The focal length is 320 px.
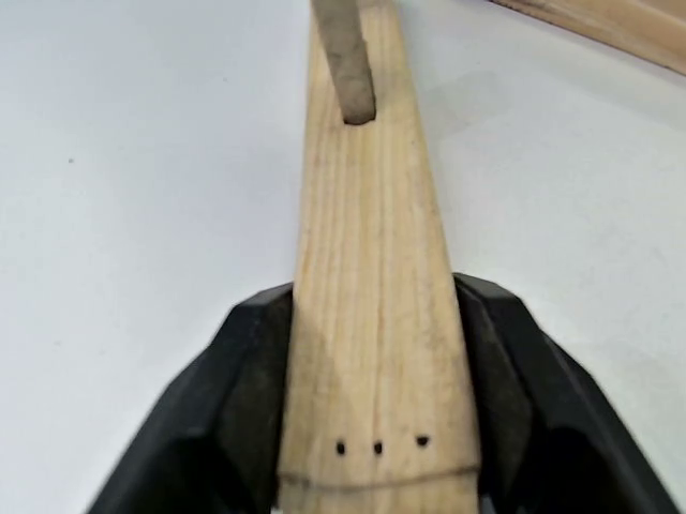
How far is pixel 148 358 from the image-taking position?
0.328ft

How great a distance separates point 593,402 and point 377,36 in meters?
0.14

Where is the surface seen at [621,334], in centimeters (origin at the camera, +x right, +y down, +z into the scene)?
(7.4, 1.7, 9.2)

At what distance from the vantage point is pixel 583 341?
9.2 centimetres

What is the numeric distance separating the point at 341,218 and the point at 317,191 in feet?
0.04

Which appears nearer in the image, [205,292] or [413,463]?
[413,463]

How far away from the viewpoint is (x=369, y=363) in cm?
7.4

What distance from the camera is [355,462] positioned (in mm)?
66

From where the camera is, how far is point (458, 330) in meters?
0.07

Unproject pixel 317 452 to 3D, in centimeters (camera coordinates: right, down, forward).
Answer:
(-0.8, 3.7, 6.7)

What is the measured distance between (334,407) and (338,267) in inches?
1.39

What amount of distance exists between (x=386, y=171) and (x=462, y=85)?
0.07 meters

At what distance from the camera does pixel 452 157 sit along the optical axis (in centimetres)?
12.4

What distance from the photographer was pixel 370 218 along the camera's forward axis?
93 millimetres

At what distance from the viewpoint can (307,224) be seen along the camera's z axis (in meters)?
0.09

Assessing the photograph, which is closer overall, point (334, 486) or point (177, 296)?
point (334, 486)

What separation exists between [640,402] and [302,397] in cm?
8.6

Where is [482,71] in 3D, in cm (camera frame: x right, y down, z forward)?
(5.5, -9.0, 14.4)

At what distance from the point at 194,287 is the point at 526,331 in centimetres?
9.9

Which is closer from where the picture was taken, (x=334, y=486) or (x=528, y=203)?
(x=334, y=486)

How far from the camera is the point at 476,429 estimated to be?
0.07 meters
